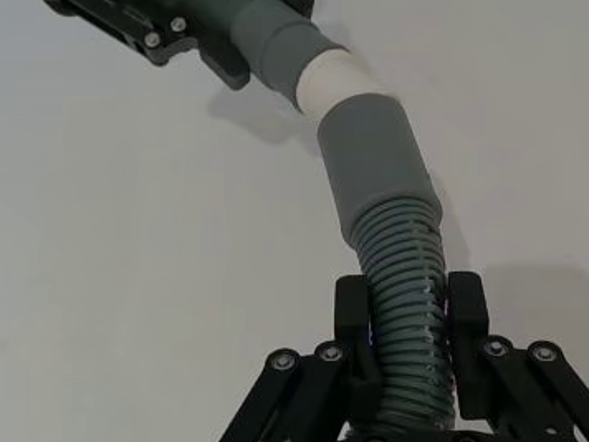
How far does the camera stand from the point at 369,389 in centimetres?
14.9

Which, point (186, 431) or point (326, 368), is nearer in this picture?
point (326, 368)

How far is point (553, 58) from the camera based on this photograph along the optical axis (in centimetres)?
34.6

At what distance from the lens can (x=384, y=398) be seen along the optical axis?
15.2 centimetres

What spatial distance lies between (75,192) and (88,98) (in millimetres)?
76

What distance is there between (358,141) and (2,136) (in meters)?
0.304

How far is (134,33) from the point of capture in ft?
0.721

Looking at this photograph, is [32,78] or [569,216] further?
[32,78]

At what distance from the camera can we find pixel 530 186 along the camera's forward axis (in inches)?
11.85

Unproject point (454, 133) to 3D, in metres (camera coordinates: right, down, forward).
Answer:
(0.083, -0.046, 0.333)

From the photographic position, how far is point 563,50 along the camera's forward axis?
0.347 metres

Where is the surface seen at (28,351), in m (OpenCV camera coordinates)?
(-0.121, 0.060, 0.317)

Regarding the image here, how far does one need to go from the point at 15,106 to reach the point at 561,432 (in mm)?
397

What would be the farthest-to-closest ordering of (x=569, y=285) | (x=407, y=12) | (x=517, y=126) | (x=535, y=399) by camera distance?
(x=407, y=12) > (x=517, y=126) > (x=569, y=285) > (x=535, y=399)

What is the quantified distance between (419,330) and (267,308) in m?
0.148

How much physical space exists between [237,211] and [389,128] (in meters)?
0.164

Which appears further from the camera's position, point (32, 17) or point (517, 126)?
point (32, 17)

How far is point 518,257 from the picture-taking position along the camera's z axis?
28.1cm

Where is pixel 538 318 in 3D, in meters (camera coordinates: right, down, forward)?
(0.102, 0.041, 0.262)

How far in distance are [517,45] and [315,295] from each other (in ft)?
0.620

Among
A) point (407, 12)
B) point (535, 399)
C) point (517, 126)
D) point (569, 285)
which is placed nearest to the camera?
point (535, 399)

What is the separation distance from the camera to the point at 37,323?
0.325m

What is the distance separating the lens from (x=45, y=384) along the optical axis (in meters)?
0.303
